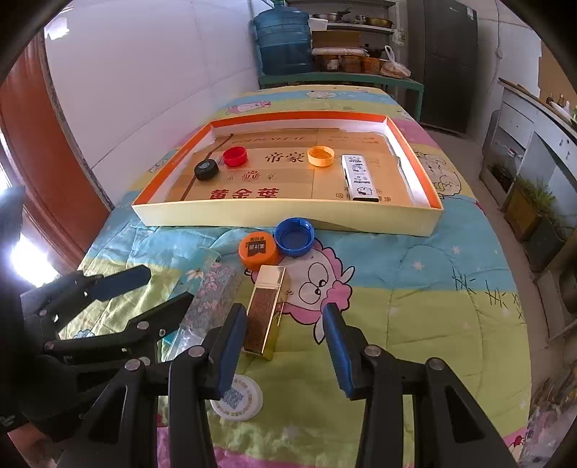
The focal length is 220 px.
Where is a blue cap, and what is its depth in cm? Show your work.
Location: (294, 237)
Opposite edges: (276, 243), (314, 230)
Apparent span = √((314 - 276)² + (243 - 230)²) = 40 px
Physical span ≈ 3.1 cm
Distance = focal length · physical span / apparent span = 220 · 3.1 / 40 = 17.1 cm
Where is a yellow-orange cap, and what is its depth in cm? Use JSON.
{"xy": [321, 156], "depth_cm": 24.4}
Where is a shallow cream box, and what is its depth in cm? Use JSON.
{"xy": [285, 216], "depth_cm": 17.8}
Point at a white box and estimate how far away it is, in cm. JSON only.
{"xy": [360, 177], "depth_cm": 20.3}
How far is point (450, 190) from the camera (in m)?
0.20
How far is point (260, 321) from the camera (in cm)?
12.6
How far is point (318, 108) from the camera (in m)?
0.40
